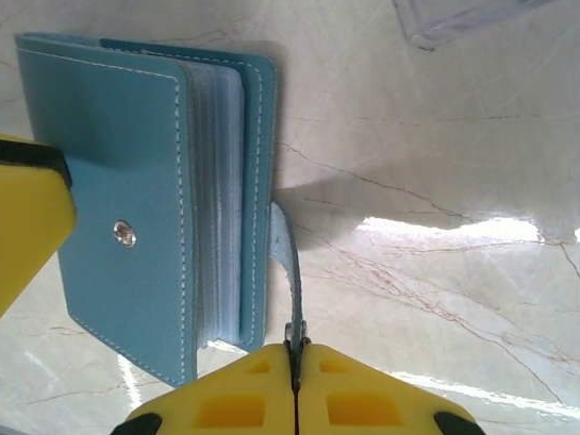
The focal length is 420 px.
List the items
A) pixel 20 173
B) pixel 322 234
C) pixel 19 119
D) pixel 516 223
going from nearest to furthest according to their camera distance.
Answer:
1. pixel 20 173
2. pixel 516 223
3. pixel 322 234
4. pixel 19 119

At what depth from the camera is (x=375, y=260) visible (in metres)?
0.129

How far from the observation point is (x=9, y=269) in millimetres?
85

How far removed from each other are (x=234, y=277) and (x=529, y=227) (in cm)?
8.7

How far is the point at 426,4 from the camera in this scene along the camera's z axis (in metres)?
0.096

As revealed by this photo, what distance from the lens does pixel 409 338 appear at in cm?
13.8

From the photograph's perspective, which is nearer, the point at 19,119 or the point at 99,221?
the point at 99,221

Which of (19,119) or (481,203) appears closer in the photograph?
(481,203)

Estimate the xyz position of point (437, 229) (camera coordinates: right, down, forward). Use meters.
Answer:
(0.042, 0.003, 0.119)

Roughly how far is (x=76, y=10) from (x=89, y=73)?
0.035 meters

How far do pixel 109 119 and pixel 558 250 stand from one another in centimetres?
12.4

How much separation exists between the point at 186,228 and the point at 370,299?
0.209ft

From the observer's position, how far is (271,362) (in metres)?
0.081

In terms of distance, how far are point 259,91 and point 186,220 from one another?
3.9 cm

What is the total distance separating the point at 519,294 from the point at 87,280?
0.459ft

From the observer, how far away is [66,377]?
0.710 feet

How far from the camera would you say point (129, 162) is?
0.368 feet

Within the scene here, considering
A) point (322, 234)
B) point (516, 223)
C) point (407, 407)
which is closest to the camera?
point (407, 407)

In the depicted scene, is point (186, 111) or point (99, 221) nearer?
point (186, 111)

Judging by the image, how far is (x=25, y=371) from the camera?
0.228 m

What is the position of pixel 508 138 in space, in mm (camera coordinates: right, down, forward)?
(54, -20, 103)

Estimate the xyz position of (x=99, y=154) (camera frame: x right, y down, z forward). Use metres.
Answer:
(-0.054, -0.018, 0.118)

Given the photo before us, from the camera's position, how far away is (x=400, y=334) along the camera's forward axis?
138 mm
